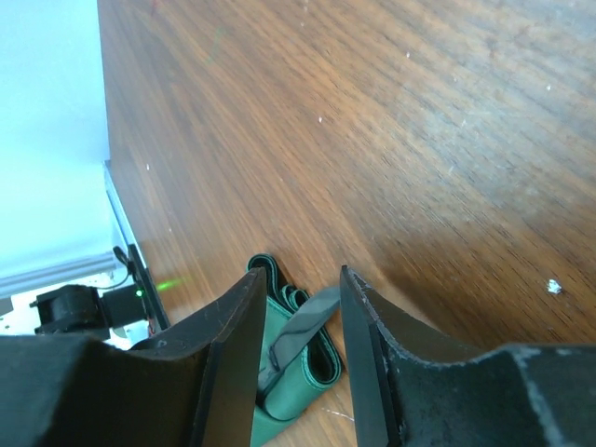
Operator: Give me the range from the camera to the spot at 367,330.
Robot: Roughly 83 mm from the viewpoint.
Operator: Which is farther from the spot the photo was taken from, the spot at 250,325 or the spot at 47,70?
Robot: The spot at 47,70 is farther.
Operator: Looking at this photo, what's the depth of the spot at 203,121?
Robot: Somewhere near 275 mm.
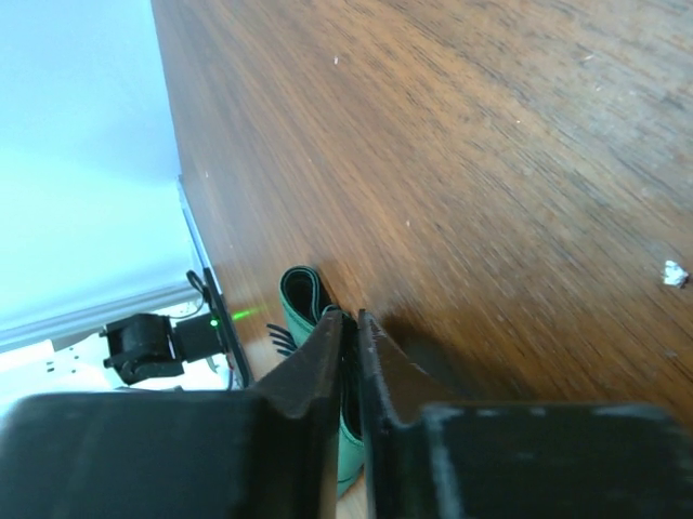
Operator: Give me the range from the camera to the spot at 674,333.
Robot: Roughly 63 mm from the viewpoint.
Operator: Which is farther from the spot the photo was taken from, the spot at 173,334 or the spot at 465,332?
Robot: The spot at 173,334 is farther.
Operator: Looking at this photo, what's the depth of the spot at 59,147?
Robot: Somewhere near 605 mm.
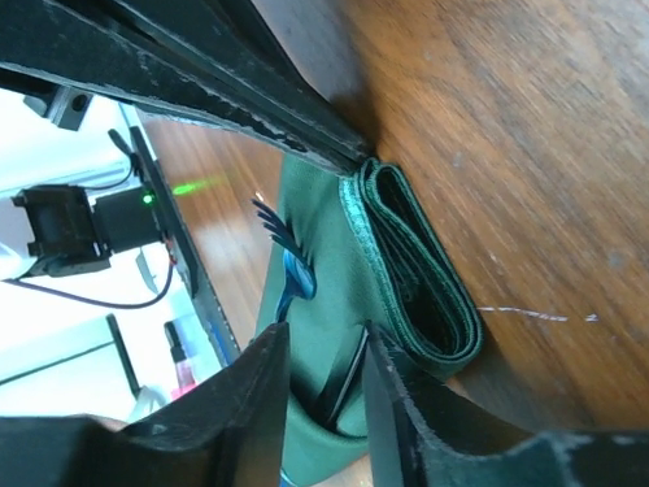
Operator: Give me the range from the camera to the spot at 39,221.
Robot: Roughly 472 mm from the viewpoint.
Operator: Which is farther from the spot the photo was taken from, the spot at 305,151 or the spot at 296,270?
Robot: The spot at 296,270 is farther.
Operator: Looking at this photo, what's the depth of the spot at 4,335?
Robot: Somewhere near 2537 mm.
